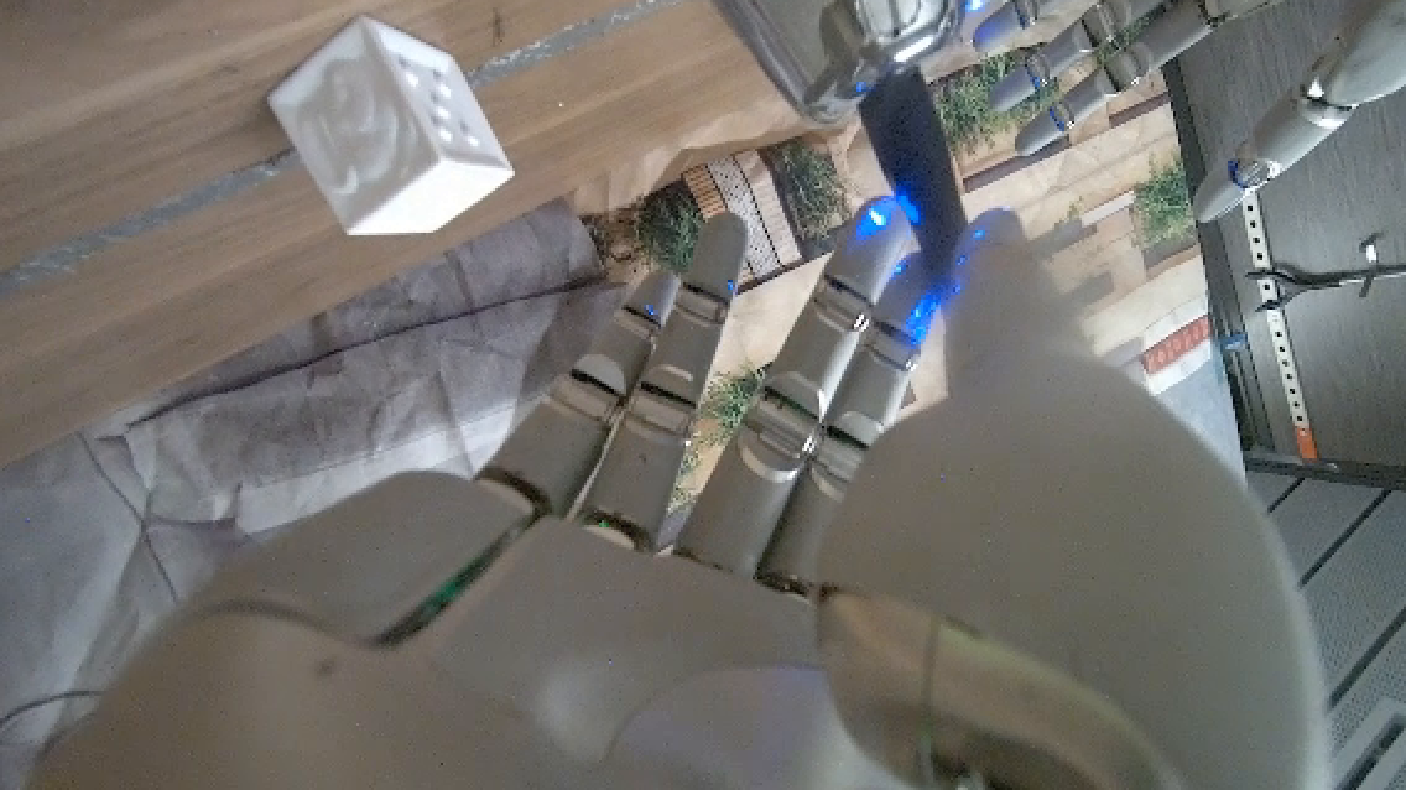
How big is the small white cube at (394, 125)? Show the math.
Physical size ≈ 7.1 cm
Edge pixels: (314, 174), (466, 82)
Apparent size = √((466 − 314)² + (174 − 82)²) = 178 px
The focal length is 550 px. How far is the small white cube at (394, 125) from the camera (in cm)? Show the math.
Depth = focal length × physical size ÷ apparent size = 550 × 7.1 ÷ 178 = 21.9 cm
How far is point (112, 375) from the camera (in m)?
0.364
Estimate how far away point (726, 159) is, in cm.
56.9
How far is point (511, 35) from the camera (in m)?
0.254
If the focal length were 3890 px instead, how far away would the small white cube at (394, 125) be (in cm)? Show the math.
Depth = focal length × physical size ÷ apparent size = 3890 × 7.1 ÷ 178 = 155.2 cm
